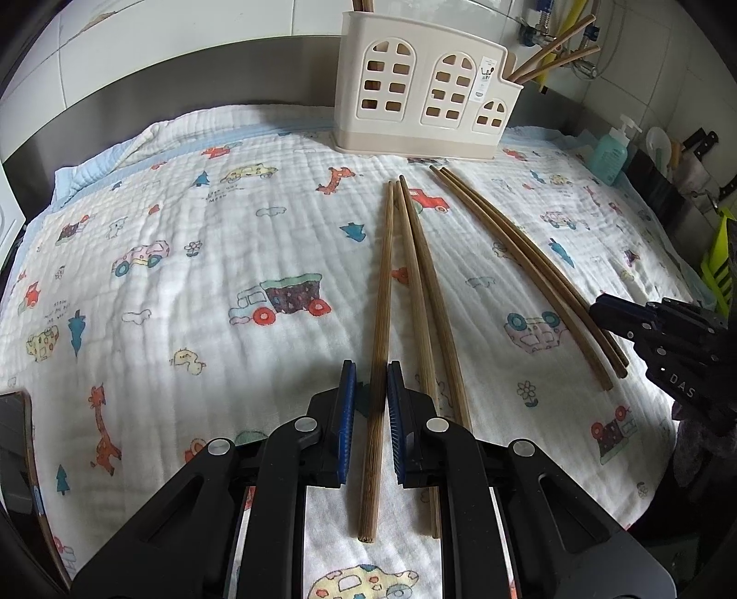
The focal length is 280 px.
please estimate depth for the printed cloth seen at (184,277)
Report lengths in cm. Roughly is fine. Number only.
14
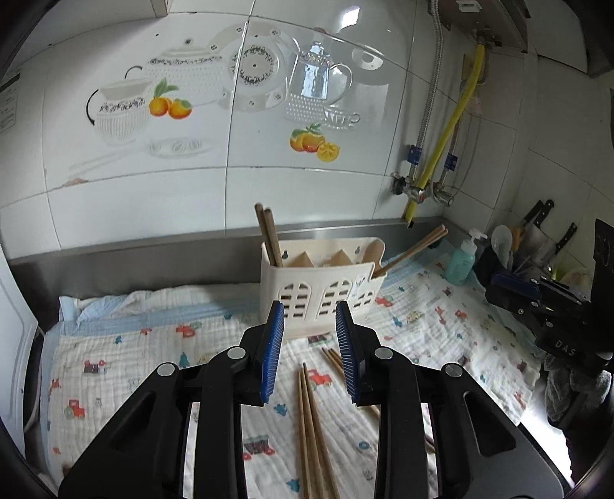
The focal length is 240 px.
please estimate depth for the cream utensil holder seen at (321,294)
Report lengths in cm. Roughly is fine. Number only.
32
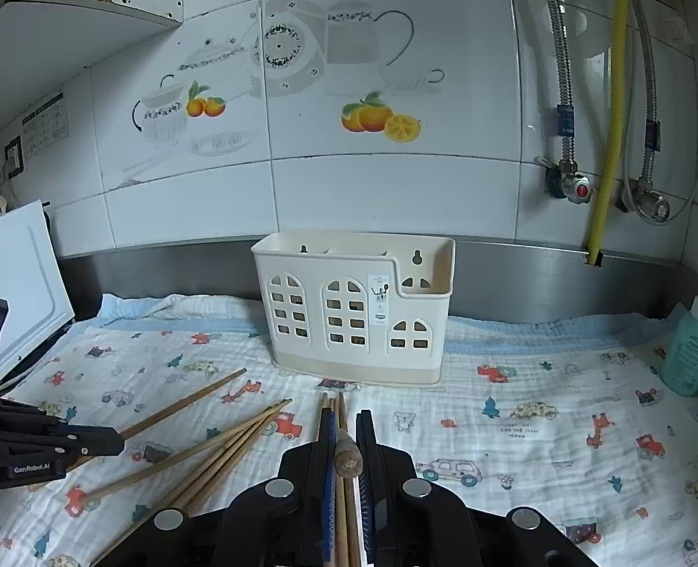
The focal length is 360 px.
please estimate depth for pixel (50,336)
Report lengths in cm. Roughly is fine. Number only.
48
